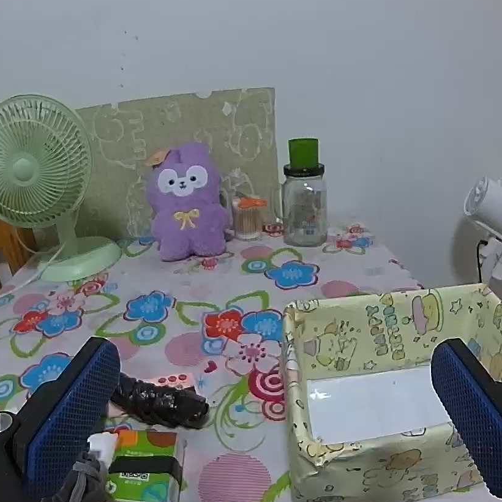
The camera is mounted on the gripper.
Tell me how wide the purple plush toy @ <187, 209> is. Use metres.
approximately 0.132 m
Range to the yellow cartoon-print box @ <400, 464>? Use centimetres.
approximately 18.2 cm
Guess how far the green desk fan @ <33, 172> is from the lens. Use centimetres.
approximately 47.3 cm
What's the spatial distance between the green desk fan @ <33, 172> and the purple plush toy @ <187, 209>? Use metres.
approximately 0.269 m
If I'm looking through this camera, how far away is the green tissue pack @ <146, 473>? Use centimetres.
approximately 23.0 cm
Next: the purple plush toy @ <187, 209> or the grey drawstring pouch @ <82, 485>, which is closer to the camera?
the grey drawstring pouch
